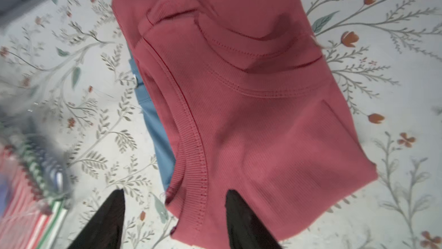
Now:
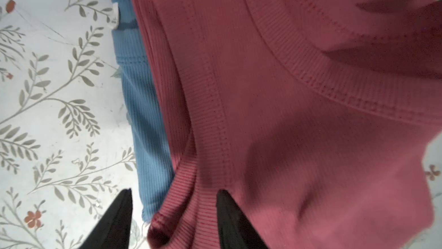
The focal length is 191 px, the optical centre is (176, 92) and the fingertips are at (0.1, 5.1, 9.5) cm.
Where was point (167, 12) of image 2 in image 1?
[154, 73]
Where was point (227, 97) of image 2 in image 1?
[193, 109]
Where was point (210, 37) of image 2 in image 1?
[178, 79]
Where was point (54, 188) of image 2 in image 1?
[116, 186]
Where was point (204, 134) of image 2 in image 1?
[184, 132]
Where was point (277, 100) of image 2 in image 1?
[222, 104]
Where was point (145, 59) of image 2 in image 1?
[150, 98]
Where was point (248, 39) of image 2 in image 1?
[199, 74]
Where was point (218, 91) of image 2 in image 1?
[188, 107]
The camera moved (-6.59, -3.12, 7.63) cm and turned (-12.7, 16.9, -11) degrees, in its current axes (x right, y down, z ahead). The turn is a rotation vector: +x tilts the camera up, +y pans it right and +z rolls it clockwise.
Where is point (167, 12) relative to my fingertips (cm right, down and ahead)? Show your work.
Match in image 1: (154, 73)
Lens distortion: small
Corrected for the turn = (154, 73) rotated by (12.7, -16.9, 11) degrees = (100, 15)
Parallax in x = 100 - 167 = -67 px
Pixels from centre = 100 - 176 = -76 px
Depth = (focal length * move right - pixels from centre * move ahead) / parallax = (191 * (-6.59) - (-76) * 7.63) / (-67) = (-1258.69 - (-579.88)) / (-67) = -678.81 / (-67) = 10.1 cm
Right of the camera ~ -0.5 cm
Down from the camera ~ -3.9 cm
From the fingertips = (right, down, depth) - fingertips = (-0.5, -3.9, 10.1) - (0.1, 5.1, 9.5) = (-0.6, -9.0, 0.6) cm
Would closing now pinch that exact spot? no
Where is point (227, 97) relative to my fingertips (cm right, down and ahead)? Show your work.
Match in image 1: (193, 109)
Lens distortion: small
Corrected for the turn = (193, 109) rotated by (12.7, -16.9, 11) degrees = (137, 64)
Parallax in x = 137 - 227 = -90 px
Pixels from centre = 137 - 176 = -39 px
Depth = (focal length * move right - pixels from centre * move ahead) / parallax = (191 * (-6.59) - (-39) * 7.63) / (-90) = (-1258.69 - (-297.57)) / (-90) = -961.12 / (-90) = 10.7 cm
Right of the camera = (x - centre x) * depth / focal length = (227 - 176) * 10.7 / 191 = 2.9 cm
Down from the camera = (y - centre y) * depth / focal length = (97 - 92) * 10.7 / 191 = 0.3 cm
From the fingertips = (right, down, depth) - fingertips = (2.9, 0.3, 10.7) - (0.1, 5.1, 9.5) = (2.8, -4.8, 1.2) cm
Would closing now pinch that exact spot? no
